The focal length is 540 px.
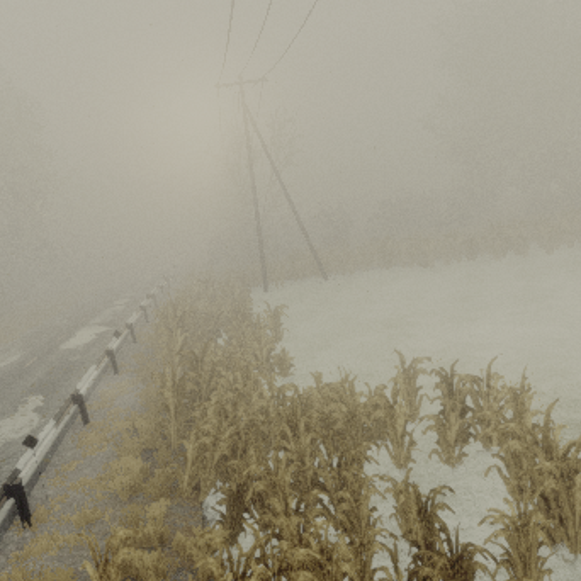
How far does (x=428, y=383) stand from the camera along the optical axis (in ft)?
49.1

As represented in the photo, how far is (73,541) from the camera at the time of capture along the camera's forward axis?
8.34 m

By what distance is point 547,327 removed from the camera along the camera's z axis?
59.7ft

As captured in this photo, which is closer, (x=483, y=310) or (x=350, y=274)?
(x=483, y=310)

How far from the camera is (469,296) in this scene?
950 inches

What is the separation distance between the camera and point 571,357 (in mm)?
15163

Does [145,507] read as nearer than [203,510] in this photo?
Yes

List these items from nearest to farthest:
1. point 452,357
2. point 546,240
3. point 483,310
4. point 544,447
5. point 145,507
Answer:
point 544,447 < point 145,507 < point 452,357 < point 483,310 < point 546,240

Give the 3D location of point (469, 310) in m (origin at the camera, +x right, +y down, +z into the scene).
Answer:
(6.78, 0.85, 22.01)

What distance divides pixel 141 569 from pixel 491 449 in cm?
652

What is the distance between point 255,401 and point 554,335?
34.1ft

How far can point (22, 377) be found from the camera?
19.5 meters

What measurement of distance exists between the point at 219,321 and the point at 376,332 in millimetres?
6192

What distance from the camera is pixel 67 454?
1212cm

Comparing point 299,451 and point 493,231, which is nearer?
point 299,451

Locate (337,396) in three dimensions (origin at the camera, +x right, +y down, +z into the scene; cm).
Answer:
(85, 209, 1059)

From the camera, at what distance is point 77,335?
88.4 ft

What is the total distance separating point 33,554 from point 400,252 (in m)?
28.0

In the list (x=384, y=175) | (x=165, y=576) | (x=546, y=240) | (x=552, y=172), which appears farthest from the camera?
(x=384, y=175)
